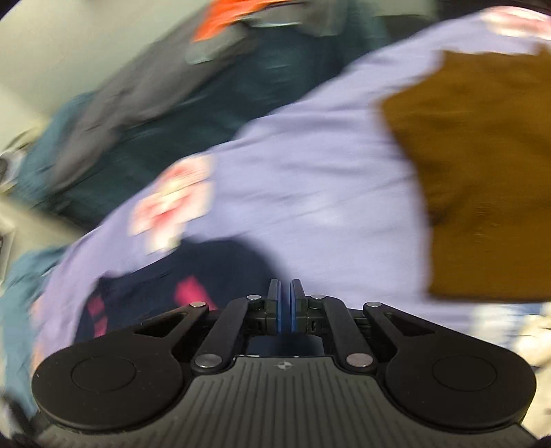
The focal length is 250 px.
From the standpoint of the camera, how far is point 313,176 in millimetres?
243

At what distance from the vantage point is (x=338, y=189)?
0.226 meters

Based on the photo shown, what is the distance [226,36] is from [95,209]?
43.76 inches

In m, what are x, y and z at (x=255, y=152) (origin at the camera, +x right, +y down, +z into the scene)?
(-0.023, -0.083, 0.291)

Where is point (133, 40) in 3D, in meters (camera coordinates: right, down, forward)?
(-0.751, -0.954, 0.935)

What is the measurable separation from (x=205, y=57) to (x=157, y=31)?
0.879 m

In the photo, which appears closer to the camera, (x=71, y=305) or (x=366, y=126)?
(x=366, y=126)

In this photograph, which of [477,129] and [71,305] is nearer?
[477,129]

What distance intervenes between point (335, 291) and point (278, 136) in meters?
0.182

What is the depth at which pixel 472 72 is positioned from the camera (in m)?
0.164

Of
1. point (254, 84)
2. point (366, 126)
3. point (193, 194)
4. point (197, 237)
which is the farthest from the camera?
point (254, 84)

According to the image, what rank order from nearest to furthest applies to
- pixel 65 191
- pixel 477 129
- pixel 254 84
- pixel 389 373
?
1. pixel 389 373
2. pixel 477 129
3. pixel 254 84
4. pixel 65 191

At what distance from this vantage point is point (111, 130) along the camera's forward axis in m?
0.651

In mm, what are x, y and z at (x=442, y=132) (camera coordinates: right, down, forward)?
(132, -73, 164)

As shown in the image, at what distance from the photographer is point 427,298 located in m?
0.159

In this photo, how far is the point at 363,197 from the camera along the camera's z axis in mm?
211

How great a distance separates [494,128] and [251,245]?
236mm

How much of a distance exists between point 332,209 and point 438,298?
0.118 metres

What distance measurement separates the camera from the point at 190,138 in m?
0.691

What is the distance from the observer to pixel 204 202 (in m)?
0.299

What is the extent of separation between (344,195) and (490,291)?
14.6 centimetres

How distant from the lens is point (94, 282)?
0.349m

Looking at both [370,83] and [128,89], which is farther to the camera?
[128,89]
